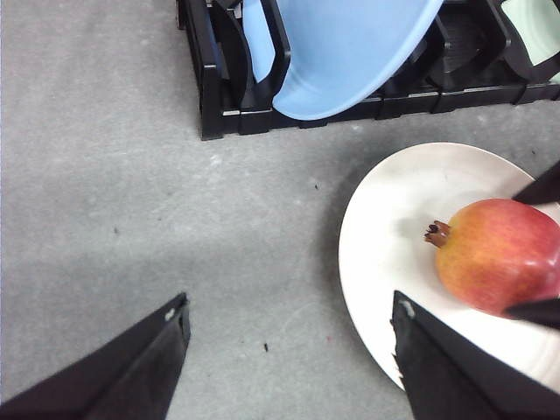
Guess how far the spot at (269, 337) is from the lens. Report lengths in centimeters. 26.6
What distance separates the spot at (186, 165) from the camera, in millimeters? 299
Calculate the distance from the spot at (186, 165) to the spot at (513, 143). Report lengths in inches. 11.7
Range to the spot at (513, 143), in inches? 14.8
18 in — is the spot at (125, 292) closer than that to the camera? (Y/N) Y.
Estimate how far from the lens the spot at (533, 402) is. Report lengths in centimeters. 7.2
